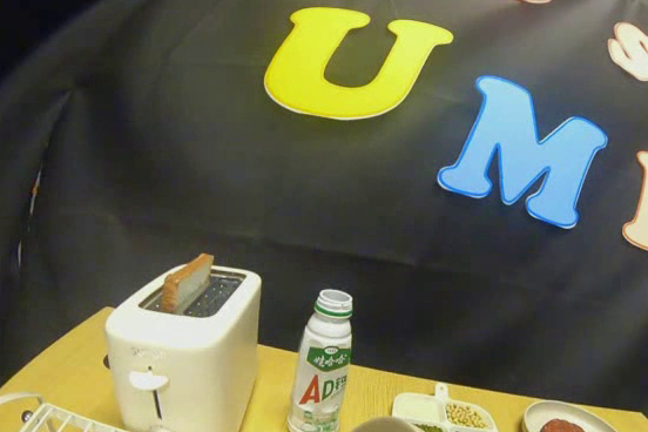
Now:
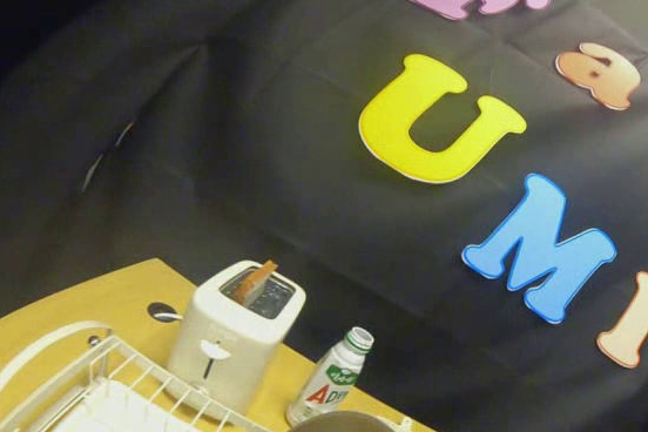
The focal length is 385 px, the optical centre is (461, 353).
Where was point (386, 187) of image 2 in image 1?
[323, 139]
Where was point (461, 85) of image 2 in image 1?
[363, 19]
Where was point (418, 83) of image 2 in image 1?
[315, 32]
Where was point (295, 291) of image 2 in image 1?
[245, 278]
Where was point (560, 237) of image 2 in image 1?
[540, 134]
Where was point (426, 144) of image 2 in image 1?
[349, 82]
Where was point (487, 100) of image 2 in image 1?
[398, 23]
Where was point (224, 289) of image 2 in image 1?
[147, 303]
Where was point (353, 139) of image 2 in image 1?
[265, 103]
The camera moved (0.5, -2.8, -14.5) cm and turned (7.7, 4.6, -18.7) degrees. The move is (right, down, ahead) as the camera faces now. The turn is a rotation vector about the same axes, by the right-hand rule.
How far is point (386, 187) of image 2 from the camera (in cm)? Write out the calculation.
Match in image 1: (323, 139)
Lens distortion: too large to triangulate
Depth ≈ 74.3 cm
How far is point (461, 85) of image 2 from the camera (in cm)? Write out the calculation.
Match in image 1: (363, 19)
Lens distortion: too large to triangulate
Depth ≈ 67.3 cm
